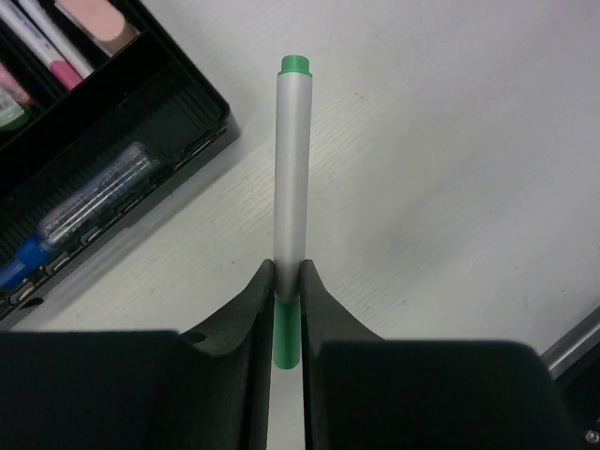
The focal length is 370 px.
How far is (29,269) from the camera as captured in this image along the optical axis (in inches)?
9.22

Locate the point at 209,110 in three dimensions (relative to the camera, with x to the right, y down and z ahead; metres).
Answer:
(-0.069, -0.084, 0.259)

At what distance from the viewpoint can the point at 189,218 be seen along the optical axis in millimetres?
267

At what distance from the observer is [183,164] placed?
21.8cm

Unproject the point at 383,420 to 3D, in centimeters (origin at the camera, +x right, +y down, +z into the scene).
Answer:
(0.6, 1.5, 2.9)

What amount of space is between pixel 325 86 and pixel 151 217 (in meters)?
0.161

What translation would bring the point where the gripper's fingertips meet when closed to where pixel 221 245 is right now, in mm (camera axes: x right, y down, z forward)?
(-53, -12, 119)

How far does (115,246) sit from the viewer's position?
0.871ft

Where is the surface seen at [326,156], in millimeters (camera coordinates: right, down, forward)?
(15, -53, 270)

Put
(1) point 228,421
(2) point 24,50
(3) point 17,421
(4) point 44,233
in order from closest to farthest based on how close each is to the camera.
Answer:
(3) point 17,421 → (1) point 228,421 → (4) point 44,233 → (2) point 24,50

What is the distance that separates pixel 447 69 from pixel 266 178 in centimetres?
16.0

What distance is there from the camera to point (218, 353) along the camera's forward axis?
0.207 ft

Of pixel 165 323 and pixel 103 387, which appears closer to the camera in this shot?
pixel 103 387

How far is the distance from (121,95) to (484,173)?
0.881 ft

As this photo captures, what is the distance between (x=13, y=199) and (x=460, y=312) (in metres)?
0.333

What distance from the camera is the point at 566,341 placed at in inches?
10.64

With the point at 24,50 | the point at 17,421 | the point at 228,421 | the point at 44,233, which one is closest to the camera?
the point at 17,421

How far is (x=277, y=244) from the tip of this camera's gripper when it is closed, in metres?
0.018

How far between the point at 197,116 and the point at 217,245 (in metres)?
0.093

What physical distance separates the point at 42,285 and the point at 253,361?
7.36 inches

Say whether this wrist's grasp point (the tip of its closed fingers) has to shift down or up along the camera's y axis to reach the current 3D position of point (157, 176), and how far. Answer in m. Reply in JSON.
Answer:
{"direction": "up", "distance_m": 0.055}

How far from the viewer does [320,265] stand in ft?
0.881

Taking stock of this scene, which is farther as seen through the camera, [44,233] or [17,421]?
[44,233]

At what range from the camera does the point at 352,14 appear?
0.896ft

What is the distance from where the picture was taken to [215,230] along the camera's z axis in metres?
0.267

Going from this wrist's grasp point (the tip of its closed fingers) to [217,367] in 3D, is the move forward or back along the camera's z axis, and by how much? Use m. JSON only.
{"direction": "back", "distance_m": 0.088}

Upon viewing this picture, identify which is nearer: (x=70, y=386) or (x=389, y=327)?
(x=70, y=386)
